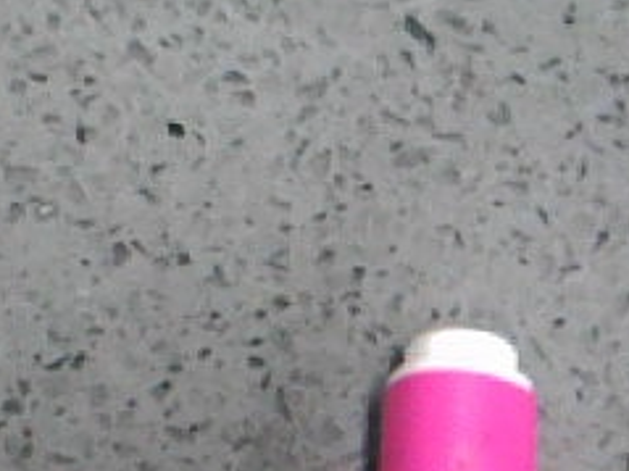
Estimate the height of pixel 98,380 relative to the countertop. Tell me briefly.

Relative to the countertop, the height of pixel 98,380 is 0.0 cm.

